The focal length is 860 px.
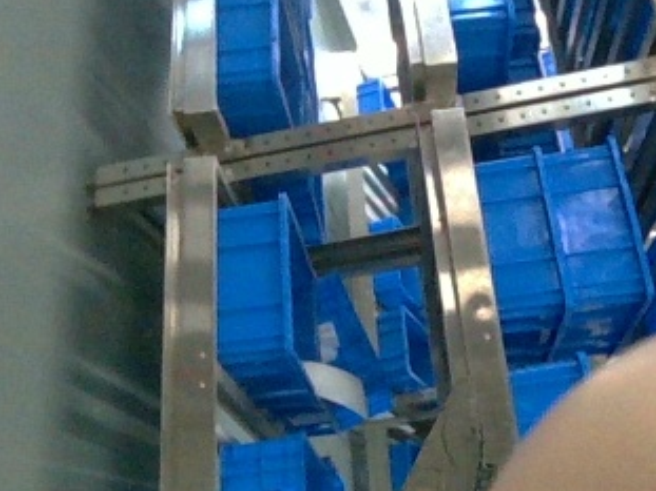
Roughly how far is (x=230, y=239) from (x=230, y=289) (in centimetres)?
11.5

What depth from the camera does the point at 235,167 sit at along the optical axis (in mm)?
2021

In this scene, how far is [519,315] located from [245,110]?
86.4cm

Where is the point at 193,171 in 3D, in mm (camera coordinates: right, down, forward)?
(-288, -163, 1884)

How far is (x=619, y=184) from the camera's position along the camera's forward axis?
65.72 inches

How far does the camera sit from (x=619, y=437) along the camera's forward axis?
0.082 meters

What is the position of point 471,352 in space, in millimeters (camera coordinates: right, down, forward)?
(264, 197, 1542)

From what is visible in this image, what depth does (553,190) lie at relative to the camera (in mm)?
1700

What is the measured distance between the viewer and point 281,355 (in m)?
1.721

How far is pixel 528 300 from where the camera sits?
5.279 ft

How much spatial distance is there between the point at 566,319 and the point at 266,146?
2.682ft

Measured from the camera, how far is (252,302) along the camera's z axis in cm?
174.9

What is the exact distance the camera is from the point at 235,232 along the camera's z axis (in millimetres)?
1823

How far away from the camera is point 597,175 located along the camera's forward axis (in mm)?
1695

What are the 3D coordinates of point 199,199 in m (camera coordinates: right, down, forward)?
(-0.269, -0.101, 1.850)
